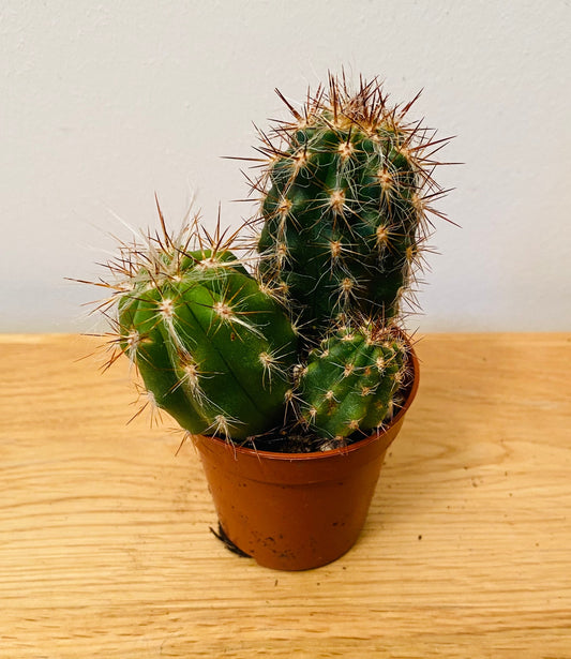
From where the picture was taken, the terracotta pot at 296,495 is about 25 centimetres away.
